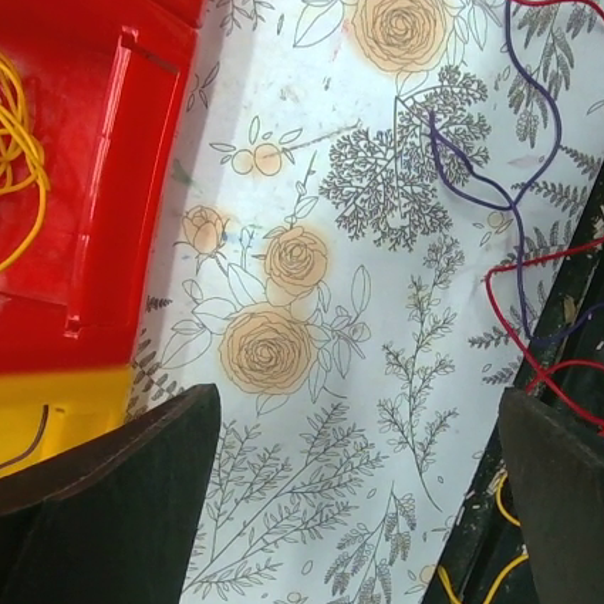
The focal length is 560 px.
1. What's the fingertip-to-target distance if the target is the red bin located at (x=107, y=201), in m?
roughly 0.107 m
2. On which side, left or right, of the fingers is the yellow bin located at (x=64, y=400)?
left
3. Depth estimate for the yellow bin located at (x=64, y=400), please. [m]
roughly 0.184 m
